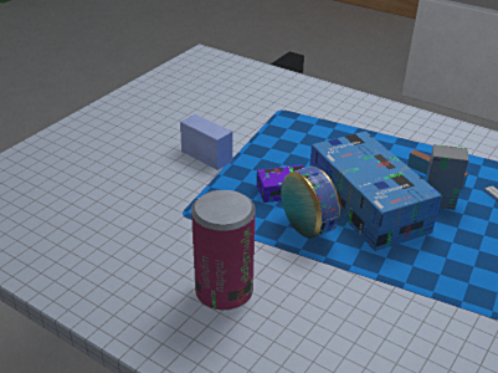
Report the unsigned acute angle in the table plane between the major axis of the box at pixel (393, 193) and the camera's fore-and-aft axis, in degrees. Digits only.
26
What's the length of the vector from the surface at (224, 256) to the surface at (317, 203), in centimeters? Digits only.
15
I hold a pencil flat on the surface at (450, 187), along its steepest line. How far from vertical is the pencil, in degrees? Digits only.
0
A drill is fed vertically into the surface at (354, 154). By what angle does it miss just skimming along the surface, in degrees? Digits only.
90
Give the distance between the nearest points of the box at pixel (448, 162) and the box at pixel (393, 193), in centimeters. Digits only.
2
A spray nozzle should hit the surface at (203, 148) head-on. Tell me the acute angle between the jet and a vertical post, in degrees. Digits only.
90
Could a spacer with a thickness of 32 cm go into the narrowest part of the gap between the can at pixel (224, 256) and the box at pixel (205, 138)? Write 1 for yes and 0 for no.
0
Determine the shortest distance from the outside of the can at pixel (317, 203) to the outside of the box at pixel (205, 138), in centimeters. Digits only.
13
